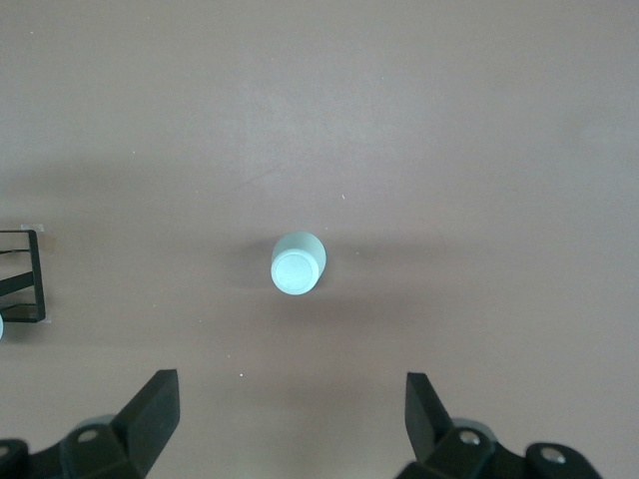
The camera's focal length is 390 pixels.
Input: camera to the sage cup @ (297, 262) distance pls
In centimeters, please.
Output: ~45.1 centimeters
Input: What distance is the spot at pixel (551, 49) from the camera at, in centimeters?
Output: ~49.1 centimeters
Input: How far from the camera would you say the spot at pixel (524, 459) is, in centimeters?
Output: ~10.1 centimeters
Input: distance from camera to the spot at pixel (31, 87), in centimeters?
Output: ~50.3 centimeters
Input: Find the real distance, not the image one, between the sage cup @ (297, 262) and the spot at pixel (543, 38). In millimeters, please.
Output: ~425 millimeters
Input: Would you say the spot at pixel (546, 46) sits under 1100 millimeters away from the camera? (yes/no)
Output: Yes
